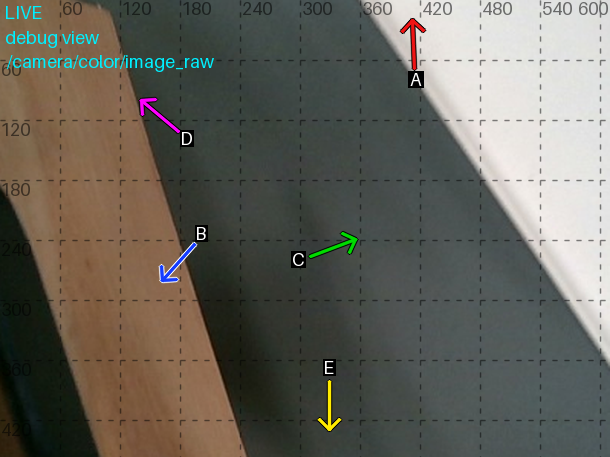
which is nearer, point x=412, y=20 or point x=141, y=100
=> point x=412, y=20
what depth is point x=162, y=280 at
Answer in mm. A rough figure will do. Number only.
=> 193
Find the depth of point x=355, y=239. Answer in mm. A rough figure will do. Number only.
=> 365
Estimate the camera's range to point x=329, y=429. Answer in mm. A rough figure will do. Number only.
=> 390
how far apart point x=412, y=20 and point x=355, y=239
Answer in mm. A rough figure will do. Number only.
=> 127
